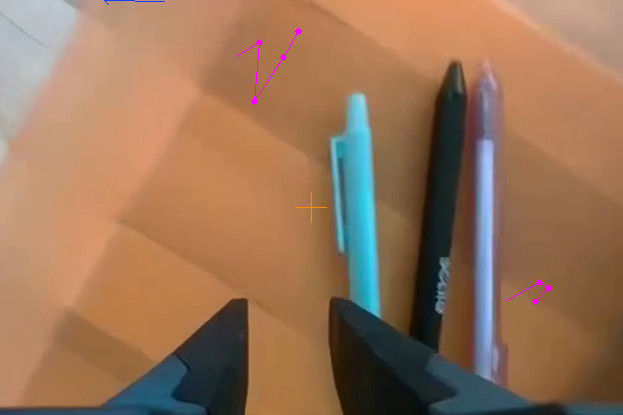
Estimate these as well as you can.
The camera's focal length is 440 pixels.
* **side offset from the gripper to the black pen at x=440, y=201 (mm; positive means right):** 50
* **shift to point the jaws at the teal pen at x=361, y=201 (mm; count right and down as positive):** [24, -18]
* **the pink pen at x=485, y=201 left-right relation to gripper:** right
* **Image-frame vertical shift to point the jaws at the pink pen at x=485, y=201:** up
